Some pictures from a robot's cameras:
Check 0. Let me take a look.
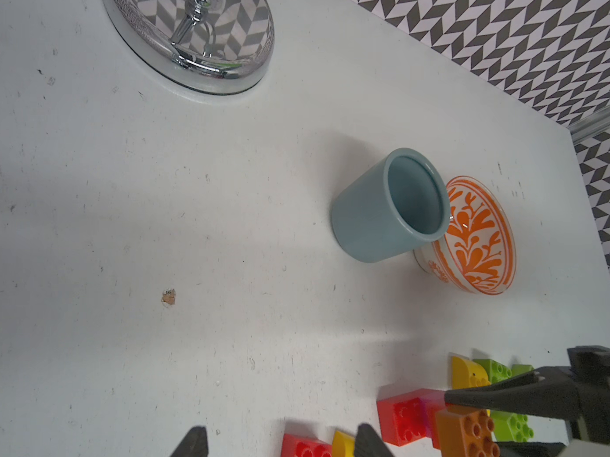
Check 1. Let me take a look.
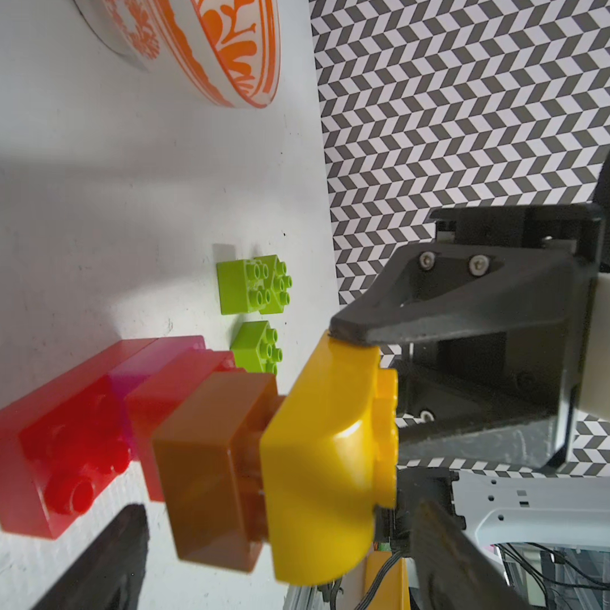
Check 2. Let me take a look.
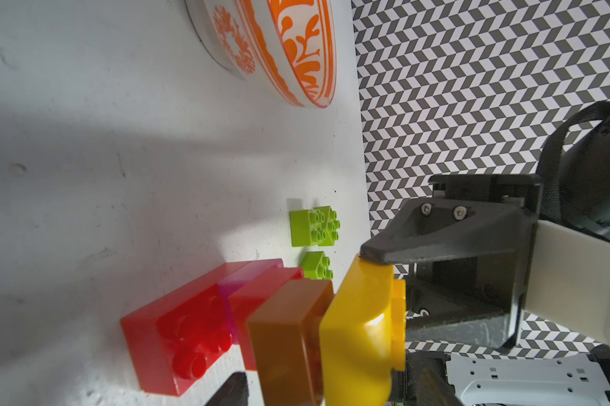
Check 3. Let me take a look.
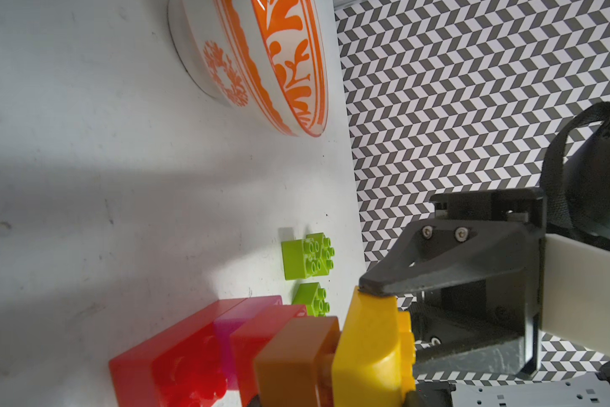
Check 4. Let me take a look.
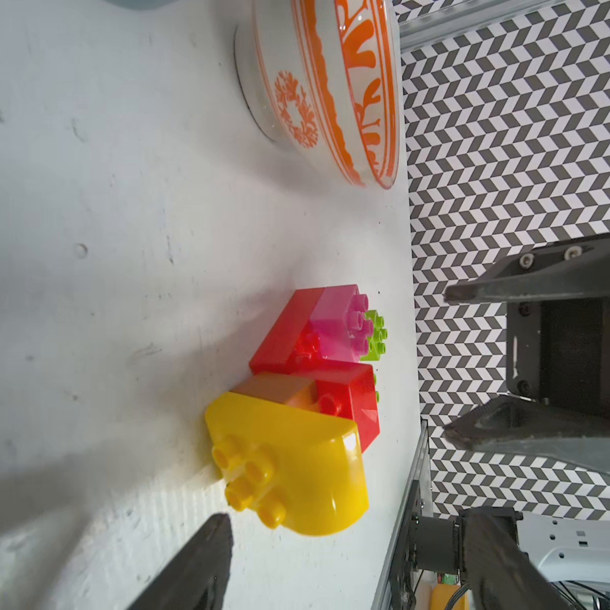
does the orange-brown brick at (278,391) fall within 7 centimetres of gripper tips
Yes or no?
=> Yes
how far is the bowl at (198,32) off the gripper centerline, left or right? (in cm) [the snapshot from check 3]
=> Left: 5.4 centimetres
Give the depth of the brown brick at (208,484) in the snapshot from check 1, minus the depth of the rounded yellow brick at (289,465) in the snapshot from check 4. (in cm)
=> -2.5 centimetres
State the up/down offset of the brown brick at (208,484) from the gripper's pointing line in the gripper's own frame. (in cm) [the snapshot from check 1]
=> Up: 1.7 centimetres
